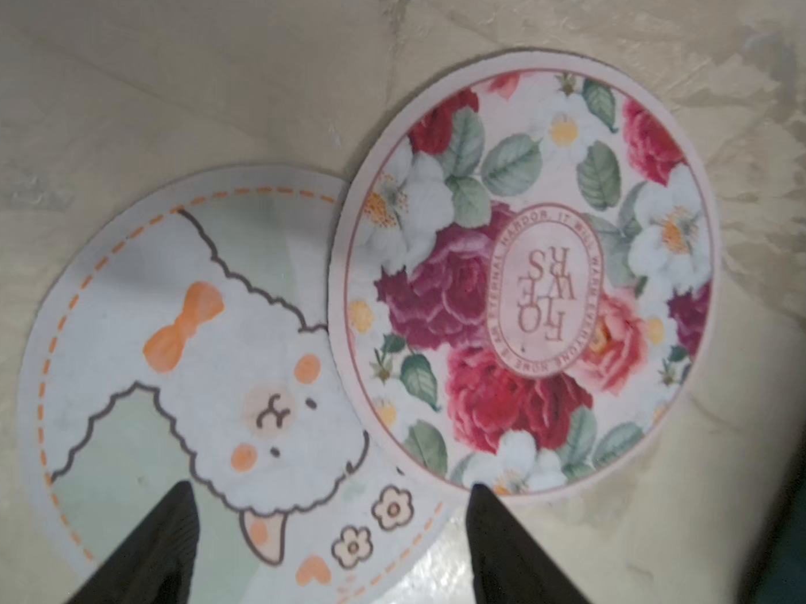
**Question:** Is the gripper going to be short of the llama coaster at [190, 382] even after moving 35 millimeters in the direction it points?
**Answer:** yes

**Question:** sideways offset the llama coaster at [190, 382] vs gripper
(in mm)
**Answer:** The off-center distance of the llama coaster at [190, 382] from the gripper centerline is 59 millimeters left.

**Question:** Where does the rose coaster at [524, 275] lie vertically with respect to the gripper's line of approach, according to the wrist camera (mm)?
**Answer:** In the gripper's frame, the rose coaster at [524, 275]'s up/down displacement from the approach line is 22 millimeters up.

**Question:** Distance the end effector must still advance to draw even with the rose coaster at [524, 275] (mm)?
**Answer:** The rose coaster at [524, 275] lies ahead of the gripper tips, along the gripper axis, by 80 millimeters.

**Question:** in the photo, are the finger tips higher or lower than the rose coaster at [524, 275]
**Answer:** The finger tips are lower in the photo.

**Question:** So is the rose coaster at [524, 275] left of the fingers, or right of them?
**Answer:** Measured against the claw, the rose coaster at [524, 275] lies right.

